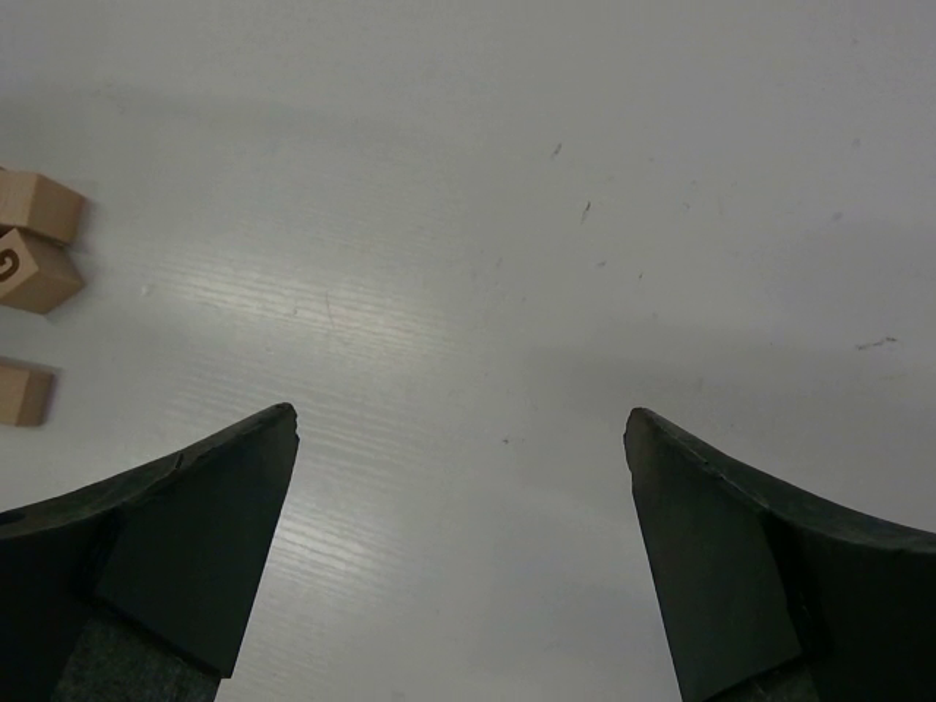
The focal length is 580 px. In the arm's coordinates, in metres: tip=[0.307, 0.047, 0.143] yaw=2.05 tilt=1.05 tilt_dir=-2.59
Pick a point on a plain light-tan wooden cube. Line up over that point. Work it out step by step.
Plain light-tan wooden cube: at (40, 277)
Going straight down, the gripper lands at: (505, 432)
Error right in the picture ≈ -0.235 m
Error up in the picture ≈ 0.076 m
Picture right, in the arm's axes = (cos(yaw), sin(yaw)) = (cos(2.05), sin(2.05)) = (-0.461, 0.887)
Picture up, in the arm's axes = (-sin(yaw), cos(yaw)) = (-0.887, -0.461)
Move = error right × picture right + error up × picture up = -0.235 × (-0.461, 0.887) + 0.076 × (-0.887, -0.461) = (0.041, -0.243) m
New position = tip + move = (0.307, 0.047) + (0.041, -0.243) = (0.348, -0.196) m
Length of the move = √(0.041² + (-0.243)²) = 0.246 m
Lined up already (within 0.02 m)? 0.246 ≥ 0.02, so no
